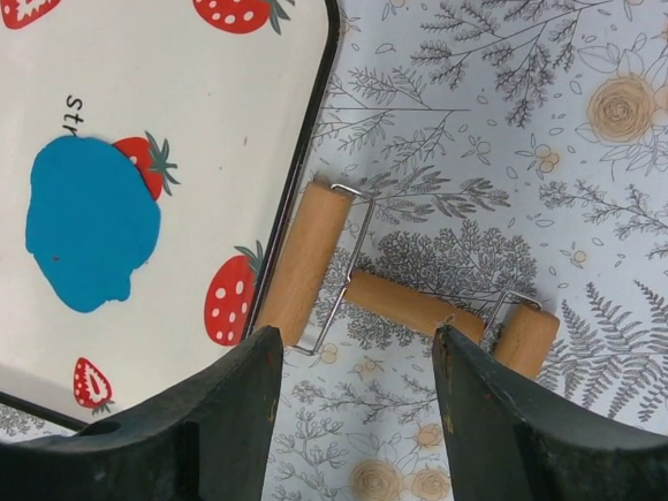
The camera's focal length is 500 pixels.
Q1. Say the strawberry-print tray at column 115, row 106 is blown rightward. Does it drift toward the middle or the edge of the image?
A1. the middle

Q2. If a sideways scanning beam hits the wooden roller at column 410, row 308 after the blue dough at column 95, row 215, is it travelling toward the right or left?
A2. right

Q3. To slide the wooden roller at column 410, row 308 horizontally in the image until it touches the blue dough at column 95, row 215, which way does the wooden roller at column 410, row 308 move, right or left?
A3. left

